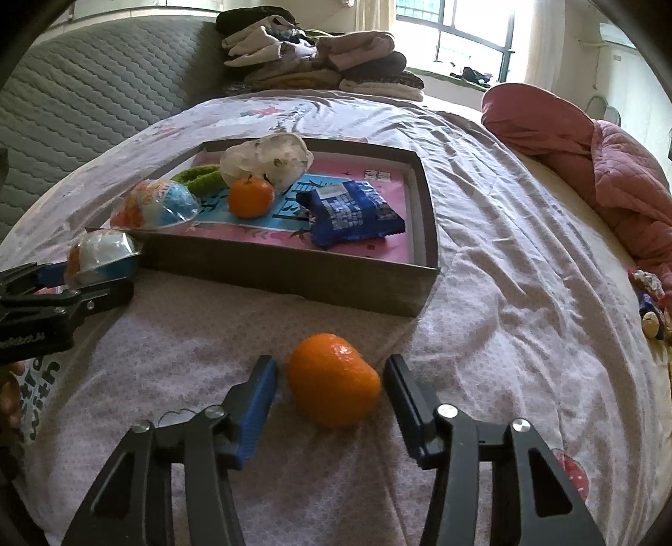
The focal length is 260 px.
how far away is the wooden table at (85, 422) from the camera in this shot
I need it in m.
I don't see a wooden table.
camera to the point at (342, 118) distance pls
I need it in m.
The camera is 0.486 m from the point at (342, 118).
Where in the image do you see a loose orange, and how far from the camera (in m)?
(333, 379), 0.089 m
